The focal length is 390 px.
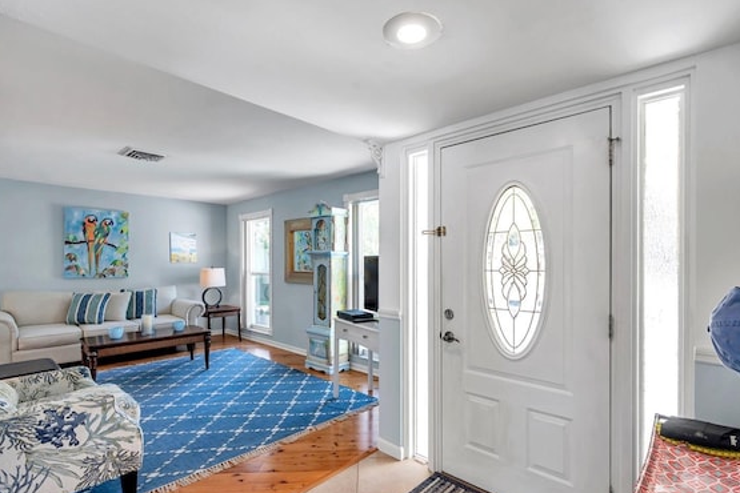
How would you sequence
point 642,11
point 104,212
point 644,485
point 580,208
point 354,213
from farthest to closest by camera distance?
point 104,212 > point 354,213 > point 580,208 > point 642,11 > point 644,485

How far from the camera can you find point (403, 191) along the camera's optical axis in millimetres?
2571

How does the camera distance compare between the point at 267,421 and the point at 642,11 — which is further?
the point at 267,421

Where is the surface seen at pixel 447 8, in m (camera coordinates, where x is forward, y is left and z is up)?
(1.26, -0.25, 0.75)

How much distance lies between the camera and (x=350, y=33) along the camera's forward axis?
4.63 feet

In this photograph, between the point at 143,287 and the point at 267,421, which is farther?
the point at 143,287

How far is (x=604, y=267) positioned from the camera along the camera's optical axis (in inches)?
67.7

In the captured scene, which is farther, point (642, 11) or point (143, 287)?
point (143, 287)

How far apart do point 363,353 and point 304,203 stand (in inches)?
85.4

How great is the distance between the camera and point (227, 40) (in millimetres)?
1457

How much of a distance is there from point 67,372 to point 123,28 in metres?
2.38

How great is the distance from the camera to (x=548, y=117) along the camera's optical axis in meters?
1.91

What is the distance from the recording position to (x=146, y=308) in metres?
5.56

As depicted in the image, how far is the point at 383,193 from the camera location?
2694mm

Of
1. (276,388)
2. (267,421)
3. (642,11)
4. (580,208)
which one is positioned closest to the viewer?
(642,11)

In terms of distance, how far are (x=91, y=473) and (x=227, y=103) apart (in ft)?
7.28

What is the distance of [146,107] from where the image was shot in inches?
106

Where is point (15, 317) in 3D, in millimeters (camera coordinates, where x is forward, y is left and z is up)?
(4795, 4242, -862)

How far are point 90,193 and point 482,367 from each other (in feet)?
19.2

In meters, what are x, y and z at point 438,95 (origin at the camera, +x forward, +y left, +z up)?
(1.91, -0.33, 0.73)

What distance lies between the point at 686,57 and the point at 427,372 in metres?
2.05

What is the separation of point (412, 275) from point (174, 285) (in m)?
5.07

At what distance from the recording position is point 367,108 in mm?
2087
